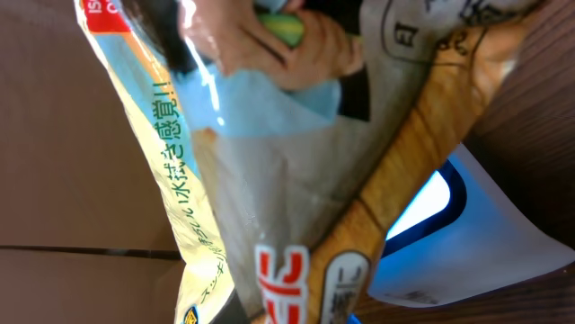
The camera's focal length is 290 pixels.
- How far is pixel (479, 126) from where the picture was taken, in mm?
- 184 millimetres
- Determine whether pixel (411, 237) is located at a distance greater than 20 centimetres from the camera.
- no
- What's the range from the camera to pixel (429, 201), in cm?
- 12.9 centimetres
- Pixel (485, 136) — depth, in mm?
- 179 millimetres
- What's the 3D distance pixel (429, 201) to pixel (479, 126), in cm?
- 9.1 centimetres
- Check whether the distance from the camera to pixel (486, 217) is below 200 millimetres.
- yes
